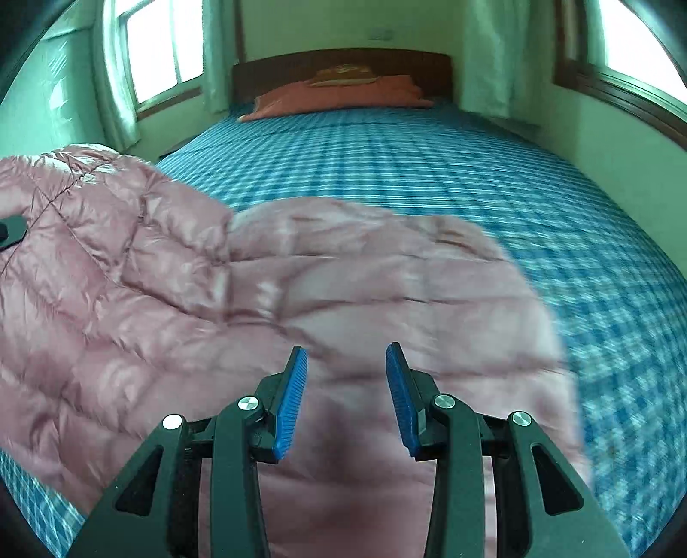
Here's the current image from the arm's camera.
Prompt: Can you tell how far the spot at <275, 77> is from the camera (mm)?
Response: 1227 mm

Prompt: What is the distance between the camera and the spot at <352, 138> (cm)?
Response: 60.8 cm

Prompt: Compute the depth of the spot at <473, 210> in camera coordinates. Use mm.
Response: 335 mm

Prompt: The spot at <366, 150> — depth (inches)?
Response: 20.7 in

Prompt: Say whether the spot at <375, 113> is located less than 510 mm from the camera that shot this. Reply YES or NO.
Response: NO

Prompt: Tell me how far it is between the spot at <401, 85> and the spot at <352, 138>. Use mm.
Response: 865 mm

